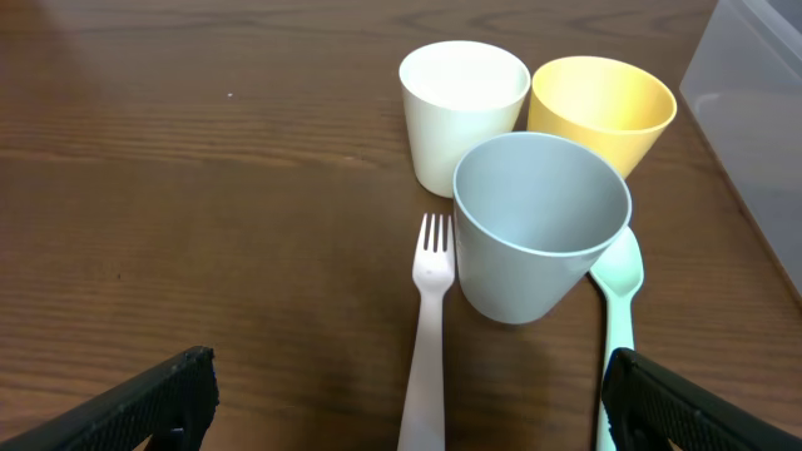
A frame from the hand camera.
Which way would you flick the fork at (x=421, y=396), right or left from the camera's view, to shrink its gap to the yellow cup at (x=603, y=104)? right
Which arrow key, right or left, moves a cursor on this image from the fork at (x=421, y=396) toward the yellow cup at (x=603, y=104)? right
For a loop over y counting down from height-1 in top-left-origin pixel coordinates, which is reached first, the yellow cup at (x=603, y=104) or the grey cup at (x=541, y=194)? the grey cup
